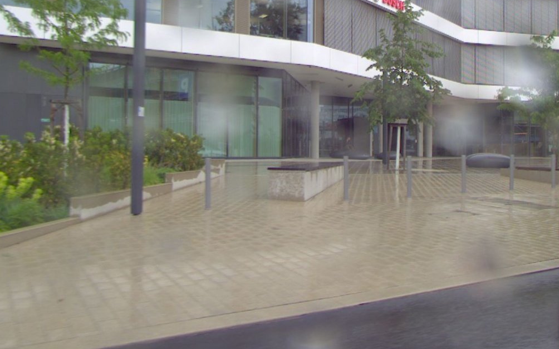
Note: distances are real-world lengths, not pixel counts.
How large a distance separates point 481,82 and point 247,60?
78.5 feet

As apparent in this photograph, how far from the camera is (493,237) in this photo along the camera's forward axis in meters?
7.54

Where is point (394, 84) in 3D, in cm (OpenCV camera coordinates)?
(473, -354, 2213)

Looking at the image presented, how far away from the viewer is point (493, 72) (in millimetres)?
42990

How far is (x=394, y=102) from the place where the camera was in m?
21.7

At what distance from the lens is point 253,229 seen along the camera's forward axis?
8145mm

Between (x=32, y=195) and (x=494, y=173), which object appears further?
(x=494, y=173)

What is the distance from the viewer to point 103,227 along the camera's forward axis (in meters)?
9.57

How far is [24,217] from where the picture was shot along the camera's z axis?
8.25 m

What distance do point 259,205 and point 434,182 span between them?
6.47 m

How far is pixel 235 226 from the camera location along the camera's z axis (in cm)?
816

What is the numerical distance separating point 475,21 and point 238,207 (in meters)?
38.4

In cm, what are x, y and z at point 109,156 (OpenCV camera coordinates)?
(-397, -42, 1307)

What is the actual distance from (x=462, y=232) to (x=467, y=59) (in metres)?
38.0

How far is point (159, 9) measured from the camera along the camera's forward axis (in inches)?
923

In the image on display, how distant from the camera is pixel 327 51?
27631 millimetres

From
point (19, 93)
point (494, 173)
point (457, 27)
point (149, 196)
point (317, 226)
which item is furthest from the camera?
point (457, 27)

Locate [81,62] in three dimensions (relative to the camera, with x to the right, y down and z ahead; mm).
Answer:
(-4269, -2334, 11878)

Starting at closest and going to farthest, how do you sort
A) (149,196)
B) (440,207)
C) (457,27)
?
(440,207) < (149,196) < (457,27)

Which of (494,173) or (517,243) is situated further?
(494,173)

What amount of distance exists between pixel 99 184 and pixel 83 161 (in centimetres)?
56

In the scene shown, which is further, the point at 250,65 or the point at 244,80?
the point at 244,80

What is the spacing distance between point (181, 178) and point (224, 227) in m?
5.73
